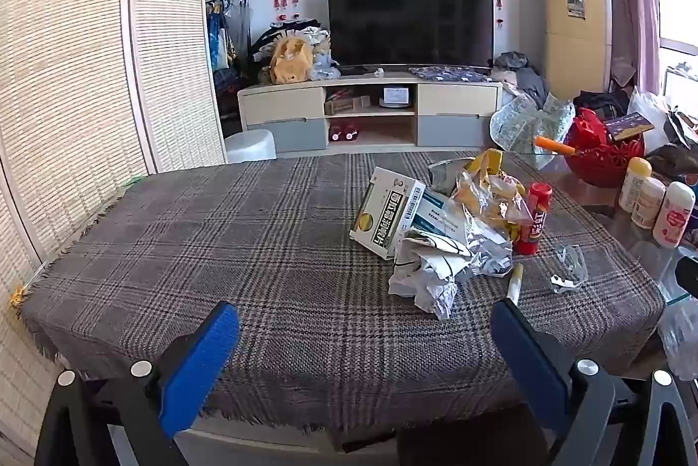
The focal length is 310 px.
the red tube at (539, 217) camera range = 33.5 cm
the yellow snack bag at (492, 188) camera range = 35.7 cm
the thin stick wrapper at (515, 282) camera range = 31.1 cm
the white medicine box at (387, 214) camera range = 37.1 cm
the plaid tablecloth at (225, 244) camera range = 41.3 cm
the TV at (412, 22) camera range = 170.6 cm
